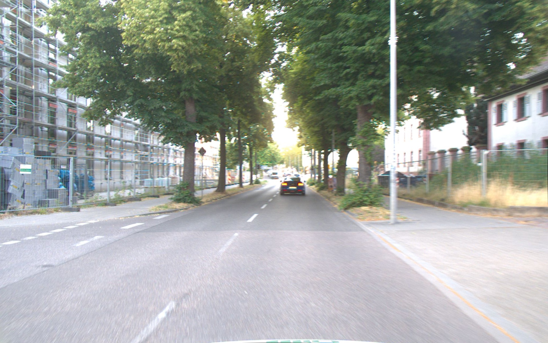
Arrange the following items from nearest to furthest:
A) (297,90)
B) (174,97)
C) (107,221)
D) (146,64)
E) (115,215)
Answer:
(107,221), (115,215), (146,64), (174,97), (297,90)

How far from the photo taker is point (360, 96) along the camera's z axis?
17720 millimetres

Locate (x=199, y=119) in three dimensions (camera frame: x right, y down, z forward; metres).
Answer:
(-4.27, -2.54, 24.96)

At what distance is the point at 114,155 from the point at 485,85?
36584mm

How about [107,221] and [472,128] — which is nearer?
[107,221]

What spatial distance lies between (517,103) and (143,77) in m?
24.7

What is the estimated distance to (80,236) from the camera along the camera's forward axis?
1166cm

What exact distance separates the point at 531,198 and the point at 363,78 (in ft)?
23.6

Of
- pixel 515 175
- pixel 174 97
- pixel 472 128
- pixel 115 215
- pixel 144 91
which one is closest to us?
pixel 115 215

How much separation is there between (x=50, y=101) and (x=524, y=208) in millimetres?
32087

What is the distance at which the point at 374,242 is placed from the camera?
10.1m

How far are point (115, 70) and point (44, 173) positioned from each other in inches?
238

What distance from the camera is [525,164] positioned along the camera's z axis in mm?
19807

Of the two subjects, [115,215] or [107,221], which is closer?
[107,221]

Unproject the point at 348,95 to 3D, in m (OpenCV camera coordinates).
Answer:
(2.79, -2.77, 18.27)

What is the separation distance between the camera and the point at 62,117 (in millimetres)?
36784

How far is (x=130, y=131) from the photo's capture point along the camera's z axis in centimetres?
5213

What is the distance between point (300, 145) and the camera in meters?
79.3

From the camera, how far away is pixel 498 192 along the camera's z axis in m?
16.1

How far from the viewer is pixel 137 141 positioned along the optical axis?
178ft

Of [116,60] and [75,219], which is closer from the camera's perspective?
[75,219]

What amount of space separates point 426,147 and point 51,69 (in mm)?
39416

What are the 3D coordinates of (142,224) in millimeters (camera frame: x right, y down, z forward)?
(-4210, 1659, 14298)
